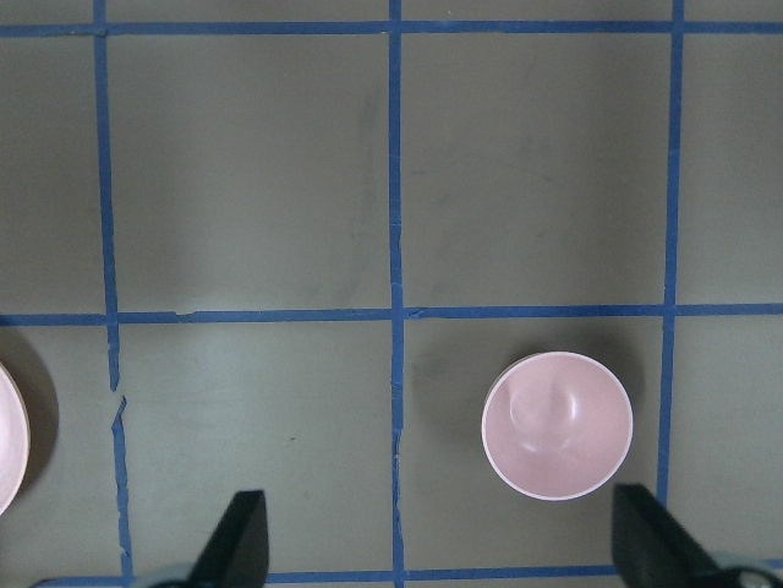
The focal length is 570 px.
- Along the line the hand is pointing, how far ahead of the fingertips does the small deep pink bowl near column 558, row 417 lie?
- 0.330 m
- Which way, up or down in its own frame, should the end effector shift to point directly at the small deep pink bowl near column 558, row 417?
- Down
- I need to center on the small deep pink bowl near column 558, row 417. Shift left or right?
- Right
